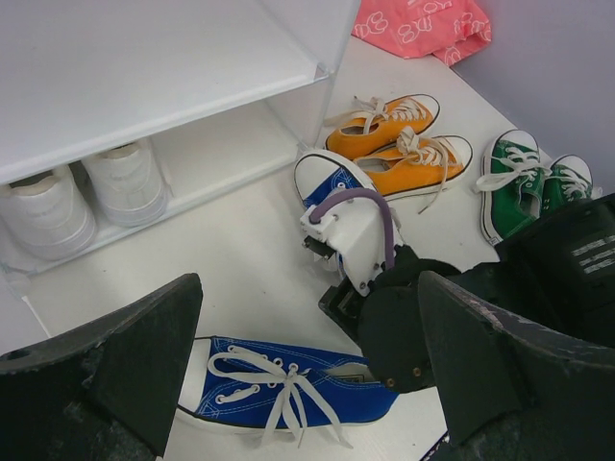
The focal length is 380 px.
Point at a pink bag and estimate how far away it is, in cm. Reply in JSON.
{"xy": [452, 29], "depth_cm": 75.2}
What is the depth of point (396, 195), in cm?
56.2
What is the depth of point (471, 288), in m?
0.200
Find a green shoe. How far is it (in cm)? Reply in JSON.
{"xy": [511, 182], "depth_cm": 59.3}
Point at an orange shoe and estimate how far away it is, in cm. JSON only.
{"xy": [375, 125], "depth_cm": 57.1}
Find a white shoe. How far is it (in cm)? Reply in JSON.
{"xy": [45, 213], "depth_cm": 35.3}
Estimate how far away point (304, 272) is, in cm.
48.6
